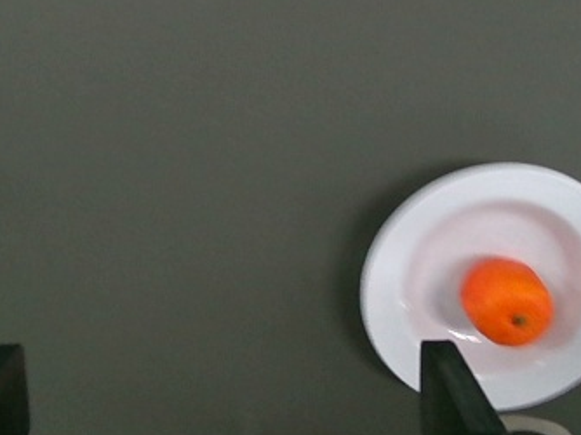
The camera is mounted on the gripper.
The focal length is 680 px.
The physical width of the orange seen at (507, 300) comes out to 3 inches.
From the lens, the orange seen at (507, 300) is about 21 inches away.
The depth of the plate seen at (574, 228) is 21 inches.
